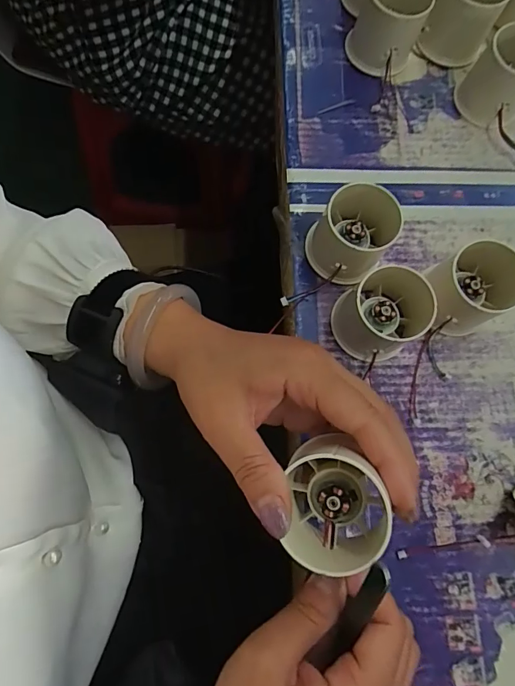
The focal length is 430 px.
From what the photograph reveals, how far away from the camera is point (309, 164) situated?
1.146 feet

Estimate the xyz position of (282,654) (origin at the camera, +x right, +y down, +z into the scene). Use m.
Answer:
(0.011, 0.140, 0.196)

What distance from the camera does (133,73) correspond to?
537 millimetres

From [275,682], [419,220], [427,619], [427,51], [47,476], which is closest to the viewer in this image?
[275,682]

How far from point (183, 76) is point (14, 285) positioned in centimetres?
43.1

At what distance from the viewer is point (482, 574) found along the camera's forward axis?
291 millimetres

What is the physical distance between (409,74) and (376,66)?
3.7cm

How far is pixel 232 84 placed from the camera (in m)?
0.574

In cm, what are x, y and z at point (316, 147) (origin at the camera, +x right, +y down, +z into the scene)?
(4.6, -15.8, 35.2)

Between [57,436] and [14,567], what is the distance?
0.065 meters

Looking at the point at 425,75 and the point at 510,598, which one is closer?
the point at 510,598

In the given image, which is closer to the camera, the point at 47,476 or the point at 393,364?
the point at 47,476

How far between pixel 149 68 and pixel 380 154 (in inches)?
14.06

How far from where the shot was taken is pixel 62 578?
214 millimetres

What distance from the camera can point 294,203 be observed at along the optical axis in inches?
13.41

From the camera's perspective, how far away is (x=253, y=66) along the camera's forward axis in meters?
0.561

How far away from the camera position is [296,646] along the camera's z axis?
7.84 inches

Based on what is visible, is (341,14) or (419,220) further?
(341,14)

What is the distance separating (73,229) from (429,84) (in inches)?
12.62

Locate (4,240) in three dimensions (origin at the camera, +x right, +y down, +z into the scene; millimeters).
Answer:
(-165, -66, 272)

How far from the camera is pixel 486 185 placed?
0.358 metres

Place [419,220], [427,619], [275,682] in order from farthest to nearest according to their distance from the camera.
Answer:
[419,220] → [427,619] → [275,682]

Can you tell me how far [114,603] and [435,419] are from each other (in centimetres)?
25.1
